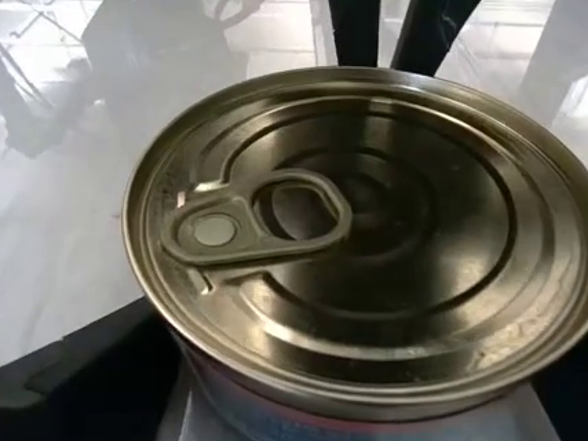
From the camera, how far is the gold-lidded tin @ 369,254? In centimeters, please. 7.4 centimeters.
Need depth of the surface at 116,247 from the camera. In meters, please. 0.125 meters.
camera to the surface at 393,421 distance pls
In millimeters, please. 61 millimeters.
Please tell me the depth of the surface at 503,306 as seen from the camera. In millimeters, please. 67 millimeters.
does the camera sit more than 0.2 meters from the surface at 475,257 No.
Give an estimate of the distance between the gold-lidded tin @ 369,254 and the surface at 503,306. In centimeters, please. 2.2 centimeters.
